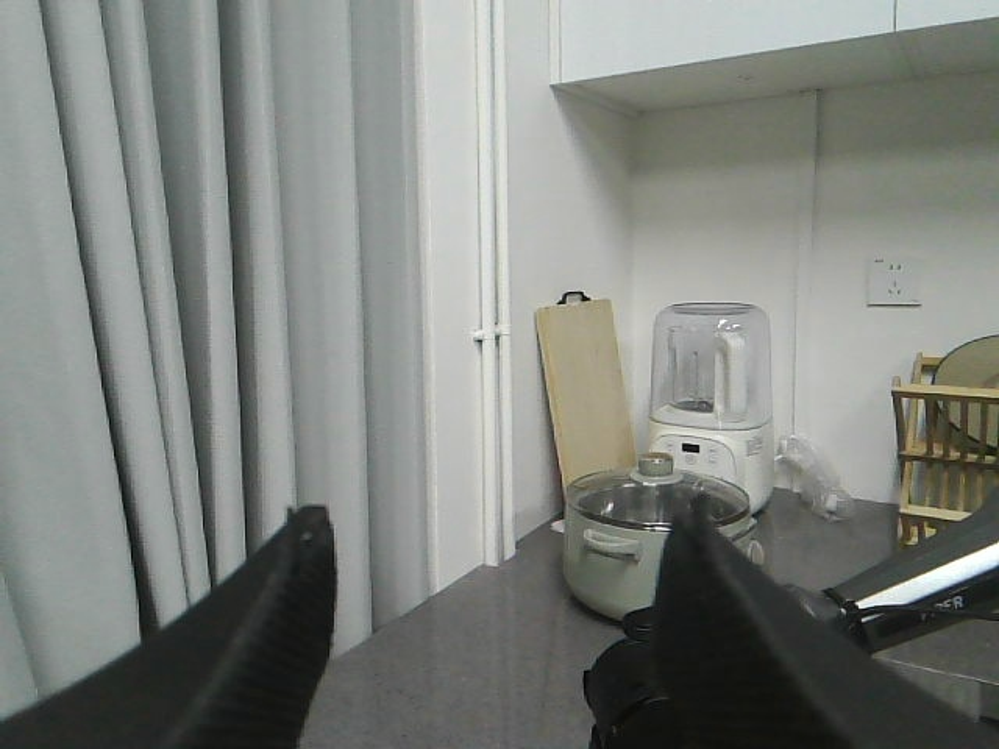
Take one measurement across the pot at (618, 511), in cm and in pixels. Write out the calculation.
Actual span ≈ 25.5 cm
Opposite edges: (564, 562), (742, 491)
Span in pixels = √((742 - 564)² + (562 - 491)²) = 192 px
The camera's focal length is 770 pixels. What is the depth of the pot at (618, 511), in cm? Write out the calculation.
Distance = focal length · actual span / span in pixels = 770 · 25.5 / 192 = 102.3 cm
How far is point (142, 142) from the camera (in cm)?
68.5
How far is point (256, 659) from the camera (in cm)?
7.7
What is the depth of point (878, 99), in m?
1.369
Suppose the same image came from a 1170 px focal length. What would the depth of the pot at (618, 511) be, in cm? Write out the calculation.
Distance = focal length · actual span / span in pixels = 1170 · 25.5 / 192 = 155.4 cm
